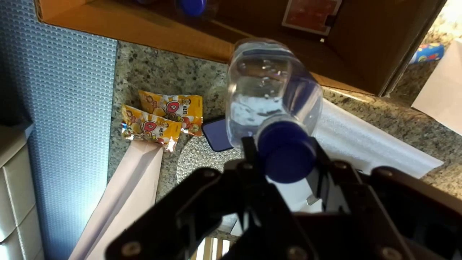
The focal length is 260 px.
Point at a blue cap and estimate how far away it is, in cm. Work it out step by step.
Position in the image: (286, 151)
Edge pixels: (274, 123), (296, 181)
Size in pixels = √((296 - 274)² + (181 - 123)²) = 62 px
Real size ≈ 3.4 cm
Distance = focal length × real size / size in pixels = 260 × 3.4 / 62 = 14.3 cm
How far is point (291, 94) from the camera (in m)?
0.180
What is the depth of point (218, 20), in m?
0.469
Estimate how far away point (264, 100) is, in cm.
18.2
